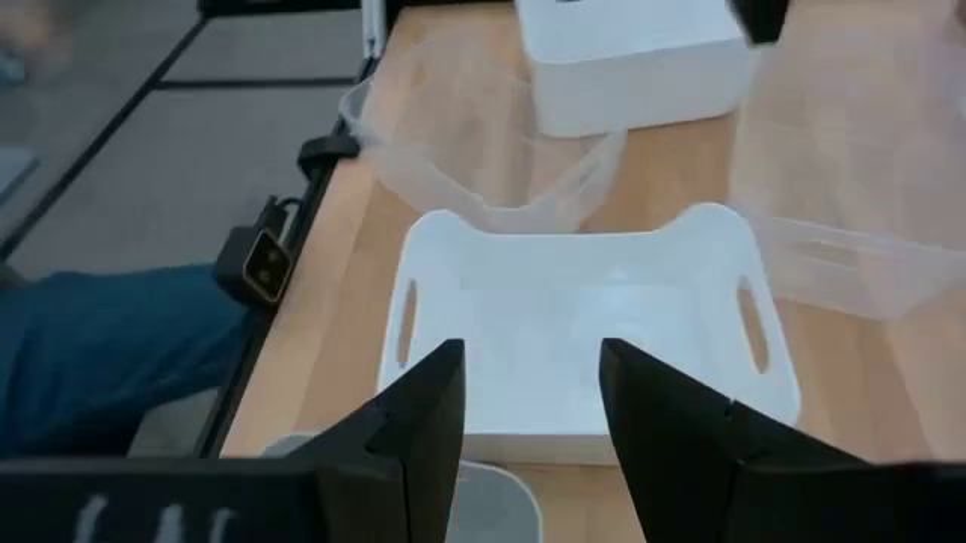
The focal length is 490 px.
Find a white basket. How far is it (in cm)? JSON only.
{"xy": [581, 332], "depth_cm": 33.0}
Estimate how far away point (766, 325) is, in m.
0.24
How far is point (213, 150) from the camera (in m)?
1.88
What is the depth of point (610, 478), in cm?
27.8
